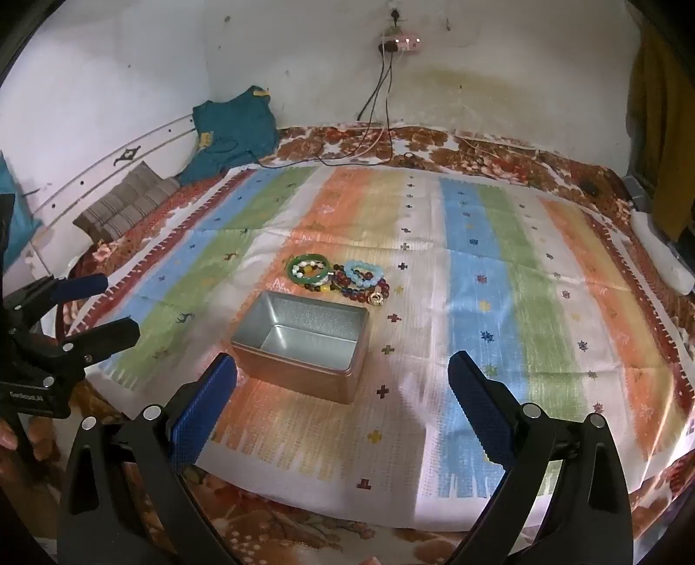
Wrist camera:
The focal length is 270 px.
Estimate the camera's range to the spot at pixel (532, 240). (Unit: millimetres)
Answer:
490 mm, roughly.
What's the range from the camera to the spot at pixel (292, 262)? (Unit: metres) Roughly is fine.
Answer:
The camera is 0.46 m from the spot at pixel (292, 262).
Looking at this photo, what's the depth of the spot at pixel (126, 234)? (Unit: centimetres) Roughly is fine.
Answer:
The depth is 59 cm.
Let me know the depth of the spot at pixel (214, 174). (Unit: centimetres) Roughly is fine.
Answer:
Looks like 84 cm.
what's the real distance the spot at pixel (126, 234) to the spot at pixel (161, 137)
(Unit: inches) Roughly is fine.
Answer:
roughly 22 in
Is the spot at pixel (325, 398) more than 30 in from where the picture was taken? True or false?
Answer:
False.
